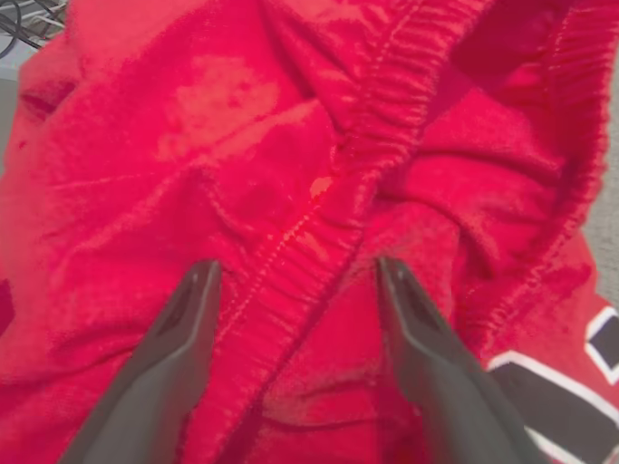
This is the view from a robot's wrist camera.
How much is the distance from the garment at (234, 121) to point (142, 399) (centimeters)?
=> 7 centimeters
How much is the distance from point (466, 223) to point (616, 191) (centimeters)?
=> 11 centimeters
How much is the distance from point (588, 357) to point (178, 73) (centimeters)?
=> 12 centimeters
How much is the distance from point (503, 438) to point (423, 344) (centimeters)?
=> 2 centimeters
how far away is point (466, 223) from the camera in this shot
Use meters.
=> 0.11 meters
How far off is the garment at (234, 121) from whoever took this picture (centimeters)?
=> 12 centimeters
